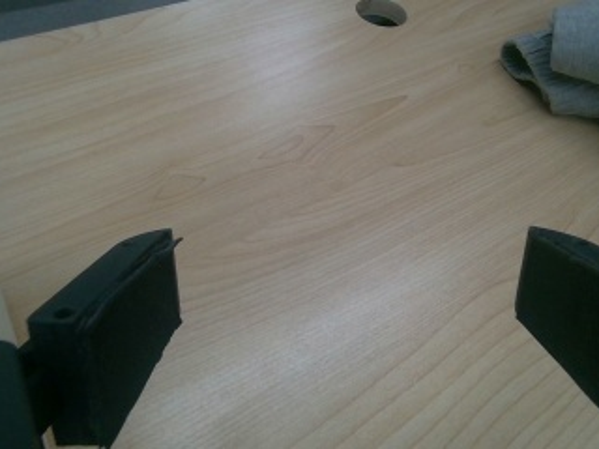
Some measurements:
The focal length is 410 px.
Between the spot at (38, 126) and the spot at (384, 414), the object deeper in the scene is the spot at (38, 126).
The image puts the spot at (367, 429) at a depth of 183 mm.
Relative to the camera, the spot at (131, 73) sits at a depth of 296 mm.
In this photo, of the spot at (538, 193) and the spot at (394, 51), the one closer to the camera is the spot at (538, 193).
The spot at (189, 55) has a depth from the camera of 315 mm.
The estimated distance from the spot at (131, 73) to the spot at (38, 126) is 74 mm.
